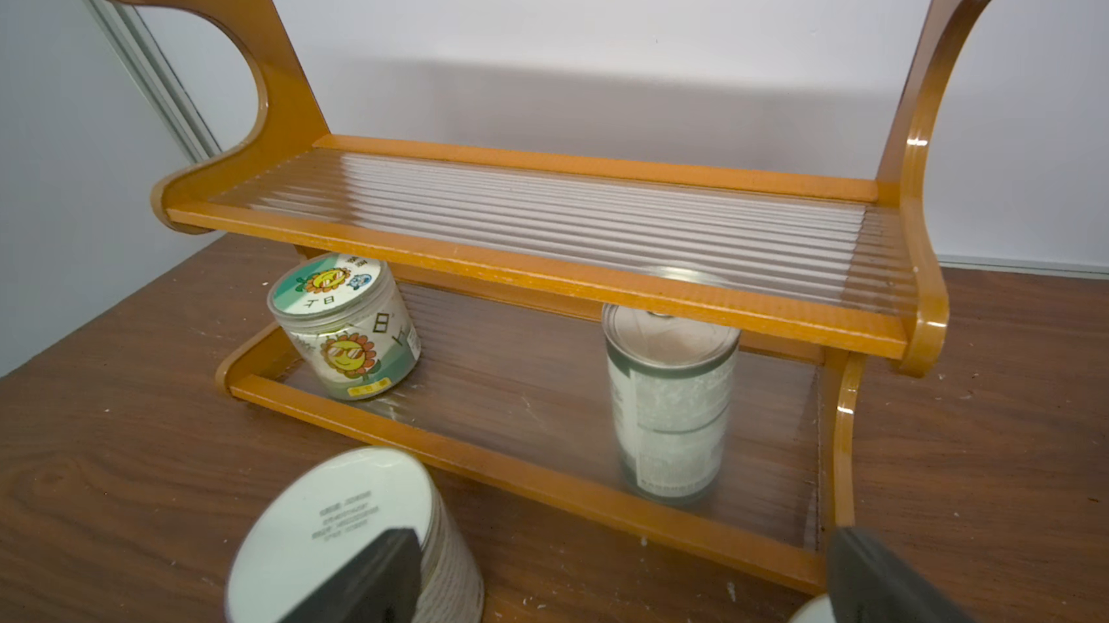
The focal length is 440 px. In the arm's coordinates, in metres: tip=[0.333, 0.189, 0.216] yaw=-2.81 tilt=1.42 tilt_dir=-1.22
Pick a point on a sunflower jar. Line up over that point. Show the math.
Sunflower jar: at (338, 307)
Going straight down, the gripper lands: below the picture
Gap right in the picture ≈ -0.202 m
Gap up in the picture ≈ 0.206 m
Picture right, in the arm's axes = (cos(yaw), sin(yaw)) = (cos(-2.81), sin(-2.81)) = (-0.946, -0.326)
Picture up, in the arm's axes = (-sin(yaw), cos(yaw)) = (0.326, -0.946)
Move = gap right · picture right + gap up · picture up = -0.202 · (-0.946, -0.326) + 0.206 · (0.326, -0.946) = (0.258, -0.129) m
Goal = tip + move = (0.333, 0.189) + (0.258, -0.129) = (0.591, 0.060) m
Distance to move = √(0.258² + (-0.129)²) = 0.288 m
Lined up to begin with (within 0.02 m)? 0.288 ≥ 0.02, so no
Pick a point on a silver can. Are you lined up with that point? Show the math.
Silver can: at (673, 356)
Going straight down, the gripper lands: below the picture
Gap right in the picture ≈ 0.028 m
Gap up in the picture ≈ 0.119 m
Picture right, in the arm's axes = (cos(yaw), sin(yaw)) = (cos(-2.81), sin(-2.81)) = (-0.946, -0.326)
Picture up, in the arm's axes = (-sin(yaw), cos(yaw)) = (0.326, -0.946)
Move = gap right · picture right + gap up · picture up = 0.028 · (-0.946, -0.326) + 0.119 · (0.326, -0.946) = (0.012, -0.122) m
Goal = tip + move = (0.333, 0.189) + (0.012, -0.122) = (0.345, 0.067) m
Distance to move = √(0.012² + (-0.122)²) = 0.123 m
Lined up (within 0.02 m)? 0.123 ≥ 0.02, so no
